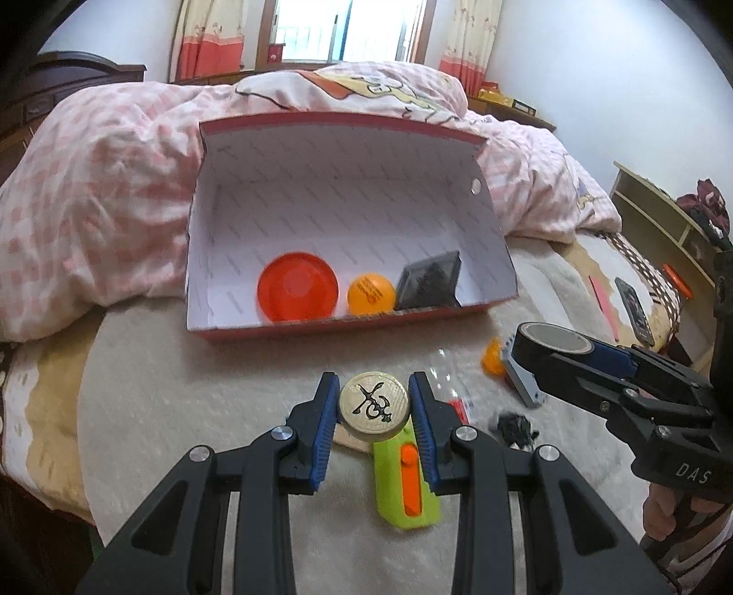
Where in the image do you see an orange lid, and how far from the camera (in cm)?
[298,293], 21.5 cm

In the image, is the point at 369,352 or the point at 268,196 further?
the point at 268,196

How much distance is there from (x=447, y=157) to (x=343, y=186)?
0.119 m

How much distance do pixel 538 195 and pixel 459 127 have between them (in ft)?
0.547

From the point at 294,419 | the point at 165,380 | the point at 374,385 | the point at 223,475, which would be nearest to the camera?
the point at 223,475

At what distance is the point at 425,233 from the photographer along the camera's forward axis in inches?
11.39

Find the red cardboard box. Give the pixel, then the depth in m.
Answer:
(338, 321), 0.195 m

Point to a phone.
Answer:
(634, 311)

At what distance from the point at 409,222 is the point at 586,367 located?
0.231 m

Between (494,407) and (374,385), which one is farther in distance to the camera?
(494,407)

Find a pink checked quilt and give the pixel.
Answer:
[105, 192]

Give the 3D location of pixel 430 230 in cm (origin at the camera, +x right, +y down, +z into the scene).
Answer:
(6.3, -8.3, 29.2)

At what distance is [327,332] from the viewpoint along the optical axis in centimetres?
22.4

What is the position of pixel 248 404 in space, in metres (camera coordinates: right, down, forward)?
(-0.088, 0.070, 0.178)

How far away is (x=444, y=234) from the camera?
0.970ft

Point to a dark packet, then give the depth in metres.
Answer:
(428, 281), 0.234 metres

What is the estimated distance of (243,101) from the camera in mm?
233

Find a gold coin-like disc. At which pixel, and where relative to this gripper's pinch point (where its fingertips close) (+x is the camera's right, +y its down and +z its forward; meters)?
(375, 405), offset (0.002, 0.005, -0.021)

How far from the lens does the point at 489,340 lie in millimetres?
256

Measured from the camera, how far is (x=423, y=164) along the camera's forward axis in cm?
27.8

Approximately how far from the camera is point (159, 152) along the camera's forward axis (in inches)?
7.02

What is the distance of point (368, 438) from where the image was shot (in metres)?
0.107

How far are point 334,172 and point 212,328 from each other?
0.200 metres
